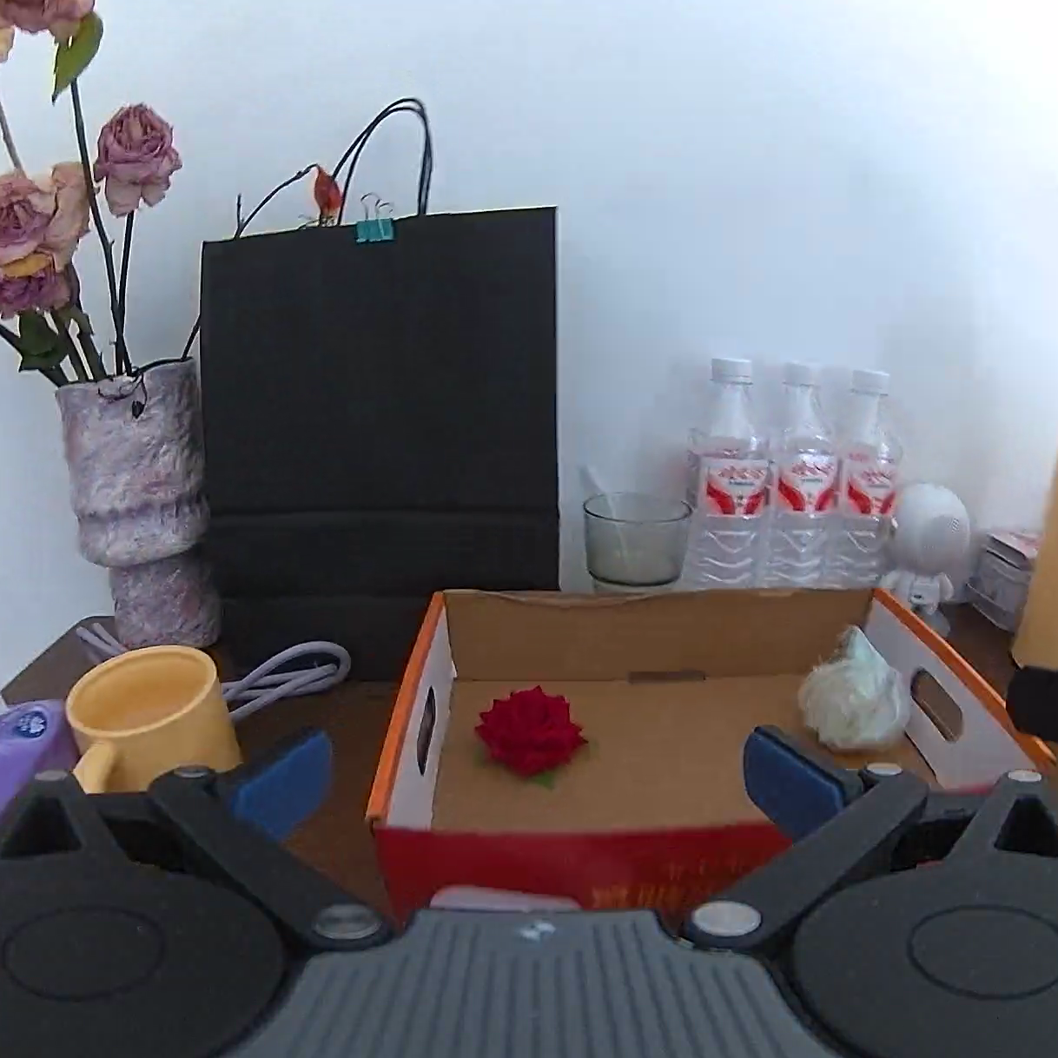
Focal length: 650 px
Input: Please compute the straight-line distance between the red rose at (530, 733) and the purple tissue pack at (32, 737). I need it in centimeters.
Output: 28.3 cm
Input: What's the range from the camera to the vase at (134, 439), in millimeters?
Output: 404 mm
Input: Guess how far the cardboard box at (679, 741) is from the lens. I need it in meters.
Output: 0.393 m
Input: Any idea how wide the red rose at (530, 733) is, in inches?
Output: 2.0 in
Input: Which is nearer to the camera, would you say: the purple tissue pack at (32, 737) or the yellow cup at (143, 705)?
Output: the purple tissue pack
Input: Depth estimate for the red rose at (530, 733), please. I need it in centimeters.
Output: 36.1 cm
